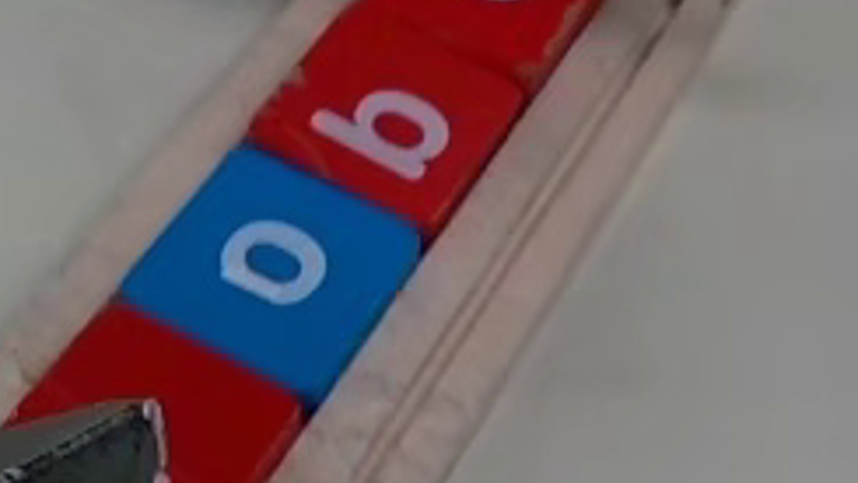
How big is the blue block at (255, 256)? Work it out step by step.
Physical size ≈ 3.1 cm
Opposite edges: (182, 214), (374, 324)
Apparent size = √((374 − 182)² + (324 − 214)²) = 221 px
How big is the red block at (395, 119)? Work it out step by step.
Physical size ≈ 3.1 cm
Opposite edges: (302, 66), (481, 168)
Apparent size = √((481 − 302)² + (168 − 66)²) = 206 px
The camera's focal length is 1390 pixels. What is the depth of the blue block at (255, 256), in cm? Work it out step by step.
Depth = focal length × physical size ÷ apparent size = 1390 × 3.1 ÷ 221 = 19.5 cm
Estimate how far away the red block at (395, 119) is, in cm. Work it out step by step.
Depth = focal length × physical size ÷ apparent size = 1390 × 3.1 ÷ 206 = 20.9 cm
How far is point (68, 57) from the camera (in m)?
0.205
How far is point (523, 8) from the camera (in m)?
0.217
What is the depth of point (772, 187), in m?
0.211
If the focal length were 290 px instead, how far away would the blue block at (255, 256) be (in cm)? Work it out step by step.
Depth = focal length × physical size ÷ apparent size = 290 × 3.1 ÷ 221 = 4.1 cm
